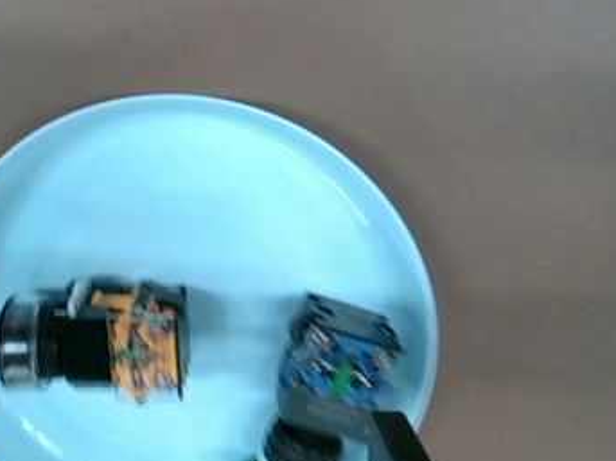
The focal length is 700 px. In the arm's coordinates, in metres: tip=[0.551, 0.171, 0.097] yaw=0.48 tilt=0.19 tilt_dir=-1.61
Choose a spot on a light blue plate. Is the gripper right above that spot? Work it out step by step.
Light blue plate: at (171, 178)
Where the gripper would land: (209, 262)
Error right in the picture: about -0.013 m
Error up in the picture: about 0.033 m
Picture right, in the arm's axes = (cos(yaw), sin(yaw)) = (cos(0.48), sin(0.48)) = (0.887, 0.462)
Picture up, in the arm's axes = (-sin(yaw), cos(yaw)) = (-0.462, 0.887)
Move = error right * picture right + error up * picture up = -0.013 * (0.887, 0.462) + 0.033 * (-0.462, 0.887) = (-0.027, 0.023) m
Goal = tip + move = (0.551, 0.171) + (-0.027, 0.023) = (0.524, 0.194) m
Distance to move = sqrt((-0.027)^2 + 0.023^2) = 0.035 m
Lined up (within 0.02 m)? 0.035 >= 0.02, so no
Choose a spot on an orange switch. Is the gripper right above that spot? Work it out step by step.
Orange switch: at (94, 341)
Where the gripper would land: (209, 262)
Error right in the picture: about -0.038 m
Error up in the picture: about -0.019 m
Picture right, in the arm's axes = (cos(yaw), sin(yaw)) = (cos(0.48), sin(0.48)) = (0.887, 0.462)
Picture up, in the arm's axes = (-sin(yaw), cos(yaw)) = (-0.462, 0.887)
Move = error right * picture right + error up * picture up = -0.038 * (0.887, 0.462) + (-0.019) * (-0.462, 0.887) = (-0.025, -0.034) m
Goal = tip + move = (0.551, 0.171) + (-0.025, -0.034) = (0.526, 0.137) m
Distance to move = sqrt((-0.025)^2 + (-0.034)^2) = 0.042 m
Lined up (within 0.02 m)? 0.042 >= 0.02, so no
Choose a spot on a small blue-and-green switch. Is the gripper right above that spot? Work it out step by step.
Small blue-and-green switch: at (329, 395)
Where the gripper would land: (209, 262)
Error right in the picture: about 0.044 m
Error up in the picture: about -0.037 m
Picture right, in the arm's axes = (cos(yaw), sin(yaw)) = (cos(0.48), sin(0.48)) = (0.887, 0.462)
Picture up, in the arm's axes = (-sin(yaw), cos(yaw)) = (-0.462, 0.887)
Move = error right * picture right + error up * picture up = 0.044 * (0.887, 0.462) + (-0.037) * (-0.462, 0.887) = (0.056, -0.012) m
Goal = tip + move = (0.551, 0.171) + (0.056, -0.012) = (0.607, 0.159) m
Distance to move = sqrt(0.056^2 + (-0.012)^2) = 0.057 m
Lined up (within 0.02 m)? 0.057 >= 0.02, so no
